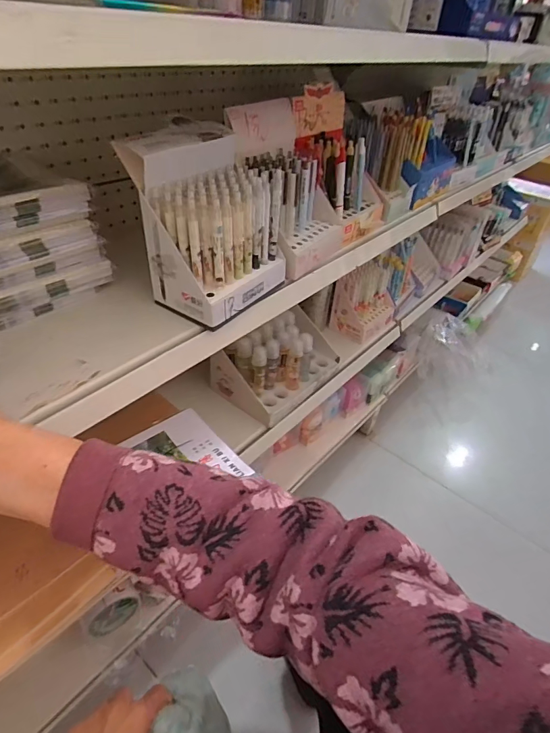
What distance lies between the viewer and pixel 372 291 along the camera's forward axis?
3.271ft

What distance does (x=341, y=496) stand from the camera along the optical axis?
131.2cm

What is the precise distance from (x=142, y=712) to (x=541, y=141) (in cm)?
176.7

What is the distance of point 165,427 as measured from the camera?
23.86 inches

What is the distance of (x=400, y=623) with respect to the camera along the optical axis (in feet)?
0.73

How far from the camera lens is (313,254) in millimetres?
617

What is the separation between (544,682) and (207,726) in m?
0.45

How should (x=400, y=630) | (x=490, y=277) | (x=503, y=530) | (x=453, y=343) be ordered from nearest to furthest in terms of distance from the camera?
(x=400, y=630)
(x=503, y=530)
(x=453, y=343)
(x=490, y=277)

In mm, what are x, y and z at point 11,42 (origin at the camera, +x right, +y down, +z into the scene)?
(-153, -188, 252)

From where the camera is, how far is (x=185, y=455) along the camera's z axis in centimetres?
57.6

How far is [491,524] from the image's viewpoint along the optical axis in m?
1.08

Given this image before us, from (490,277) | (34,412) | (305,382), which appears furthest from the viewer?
(490,277)

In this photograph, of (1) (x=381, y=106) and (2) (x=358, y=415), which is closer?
(1) (x=381, y=106)

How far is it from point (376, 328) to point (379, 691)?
0.84 meters

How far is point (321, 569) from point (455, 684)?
8.6 cm

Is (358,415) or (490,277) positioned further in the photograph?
(490,277)

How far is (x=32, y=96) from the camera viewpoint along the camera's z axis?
527mm

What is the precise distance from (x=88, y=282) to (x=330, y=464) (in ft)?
3.15

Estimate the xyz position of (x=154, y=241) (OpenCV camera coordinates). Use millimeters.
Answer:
(-134, -138, 480)

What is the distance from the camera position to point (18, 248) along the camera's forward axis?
44.7cm

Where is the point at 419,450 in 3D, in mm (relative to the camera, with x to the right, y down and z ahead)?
(452, 263, 1353)

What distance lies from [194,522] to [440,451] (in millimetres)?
1265

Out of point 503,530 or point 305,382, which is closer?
point 305,382
